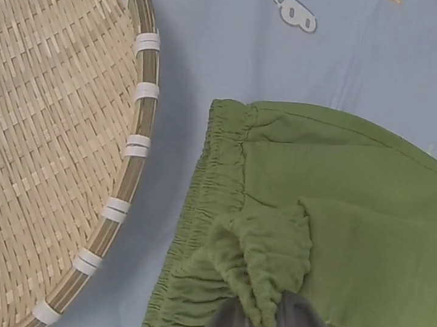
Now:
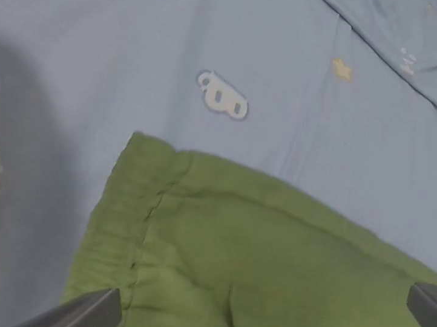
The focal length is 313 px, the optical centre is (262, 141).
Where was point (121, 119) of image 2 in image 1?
[219, 33]
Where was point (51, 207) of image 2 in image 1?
[170, 99]
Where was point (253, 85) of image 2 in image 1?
[320, 5]
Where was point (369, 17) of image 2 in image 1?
out of view
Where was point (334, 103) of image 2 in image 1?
[387, 24]
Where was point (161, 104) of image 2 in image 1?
[249, 18]
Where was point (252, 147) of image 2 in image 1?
[322, 56]
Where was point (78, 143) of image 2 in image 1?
[187, 49]
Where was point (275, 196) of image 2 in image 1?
moved
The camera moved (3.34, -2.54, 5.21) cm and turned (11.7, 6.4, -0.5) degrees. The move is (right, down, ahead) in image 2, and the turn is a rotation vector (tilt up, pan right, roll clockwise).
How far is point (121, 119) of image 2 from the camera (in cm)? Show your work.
Same point in image 1: (219, 33)
Lens distortion: too large to triangulate
Depth ≈ 20.5 cm
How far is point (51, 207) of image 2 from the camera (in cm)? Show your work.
Same point in image 1: (170, 99)
Lens distortion: too large to triangulate
Depth ≈ 16.0 cm
